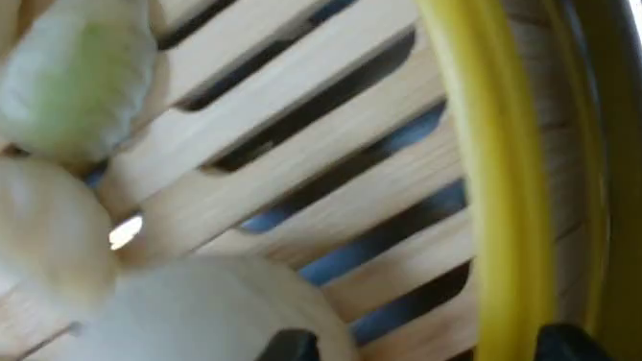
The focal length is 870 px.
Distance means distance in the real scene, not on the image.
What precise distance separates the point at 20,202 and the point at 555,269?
10.8 centimetres

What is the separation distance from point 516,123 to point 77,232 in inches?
3.81

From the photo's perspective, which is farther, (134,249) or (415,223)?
(134,249)

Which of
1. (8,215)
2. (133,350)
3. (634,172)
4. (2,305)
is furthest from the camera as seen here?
(2,305)

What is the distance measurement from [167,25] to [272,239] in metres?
0.048

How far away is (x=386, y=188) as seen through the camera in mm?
155

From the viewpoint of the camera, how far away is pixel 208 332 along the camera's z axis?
153mm

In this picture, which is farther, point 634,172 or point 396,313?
point 396,313

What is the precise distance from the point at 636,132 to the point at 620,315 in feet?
0.098

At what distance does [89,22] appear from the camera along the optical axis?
0.176 m

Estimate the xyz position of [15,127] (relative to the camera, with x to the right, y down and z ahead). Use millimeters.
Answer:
(-62, -11, 184)

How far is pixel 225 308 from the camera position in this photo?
0.156 m

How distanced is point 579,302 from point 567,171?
0.021 meters

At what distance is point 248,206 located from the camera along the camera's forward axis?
168 millimetres

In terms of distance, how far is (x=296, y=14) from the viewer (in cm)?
16.1

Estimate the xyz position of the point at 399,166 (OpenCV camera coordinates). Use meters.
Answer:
(0.014, -0.002, 0.153)

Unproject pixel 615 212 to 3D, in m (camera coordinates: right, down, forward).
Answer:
(0.047, 0.005, 0.135)

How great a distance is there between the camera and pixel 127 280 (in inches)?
7.04

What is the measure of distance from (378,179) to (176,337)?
1.75 inches

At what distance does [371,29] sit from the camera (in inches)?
6.01

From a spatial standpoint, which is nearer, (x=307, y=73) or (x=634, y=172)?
(x=634, y=172)

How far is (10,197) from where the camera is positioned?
178 mm

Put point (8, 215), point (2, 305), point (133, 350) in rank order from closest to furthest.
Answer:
point (133, 350)
point (8, 215)
point (2, 305)
